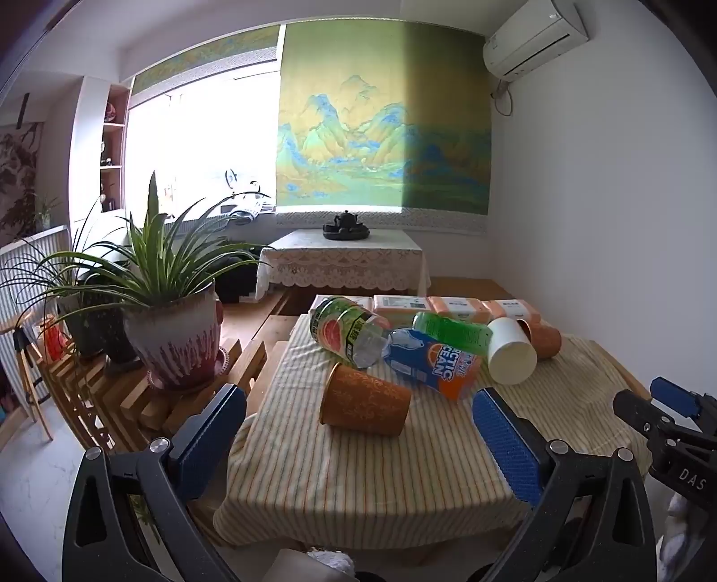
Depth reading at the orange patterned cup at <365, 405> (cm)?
26.2 cm
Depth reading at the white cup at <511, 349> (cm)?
34.1 cm
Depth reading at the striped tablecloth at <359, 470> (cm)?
23.8 cm
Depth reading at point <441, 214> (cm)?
175.1 cm
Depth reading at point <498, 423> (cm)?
8.4 cm
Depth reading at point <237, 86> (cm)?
175.3 cm
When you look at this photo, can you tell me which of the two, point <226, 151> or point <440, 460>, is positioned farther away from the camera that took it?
Point <226, 151>
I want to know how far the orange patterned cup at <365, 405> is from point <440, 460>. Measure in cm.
10.1 cm
